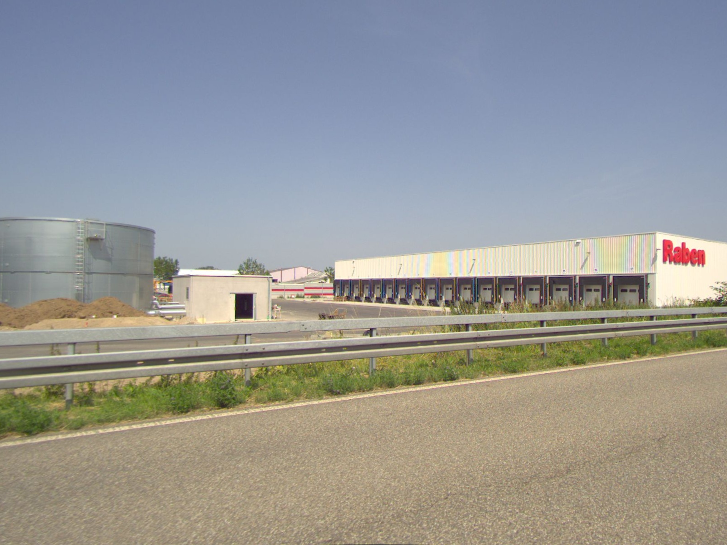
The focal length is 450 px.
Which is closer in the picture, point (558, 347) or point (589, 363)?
point (589, 363)

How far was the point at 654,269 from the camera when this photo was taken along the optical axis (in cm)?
4497

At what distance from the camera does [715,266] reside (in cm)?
5328

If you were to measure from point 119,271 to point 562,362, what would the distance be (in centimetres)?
3434

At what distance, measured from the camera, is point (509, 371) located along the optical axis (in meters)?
7.01

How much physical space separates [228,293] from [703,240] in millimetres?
53530

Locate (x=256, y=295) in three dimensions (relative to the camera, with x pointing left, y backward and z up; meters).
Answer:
(9.59, -40.96, -1.99)

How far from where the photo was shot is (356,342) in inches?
264

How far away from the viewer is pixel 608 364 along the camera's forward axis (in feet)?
25.3

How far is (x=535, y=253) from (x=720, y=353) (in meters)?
50.2

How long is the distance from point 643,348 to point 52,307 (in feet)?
92.7

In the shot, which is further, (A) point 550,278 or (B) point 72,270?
(A) point 550,278

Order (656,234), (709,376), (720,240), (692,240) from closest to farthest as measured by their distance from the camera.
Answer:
(709,376) → (656,234) → (692,240) → (720,240)

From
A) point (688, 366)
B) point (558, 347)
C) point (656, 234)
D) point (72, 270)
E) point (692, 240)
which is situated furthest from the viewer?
point (692, 240)

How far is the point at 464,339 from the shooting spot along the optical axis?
25.0ft

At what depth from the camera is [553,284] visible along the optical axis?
180 ft

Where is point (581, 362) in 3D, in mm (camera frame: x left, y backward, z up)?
(-3923, -7876, -1559)

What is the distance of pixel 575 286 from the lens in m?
51.9

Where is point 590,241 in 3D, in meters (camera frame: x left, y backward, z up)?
(-26.21, -50.50, 3.44)

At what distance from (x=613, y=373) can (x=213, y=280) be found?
36.2 meters

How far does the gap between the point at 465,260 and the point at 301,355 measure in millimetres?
63316

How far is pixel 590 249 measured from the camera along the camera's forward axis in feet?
166

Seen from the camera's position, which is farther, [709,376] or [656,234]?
[656,234]
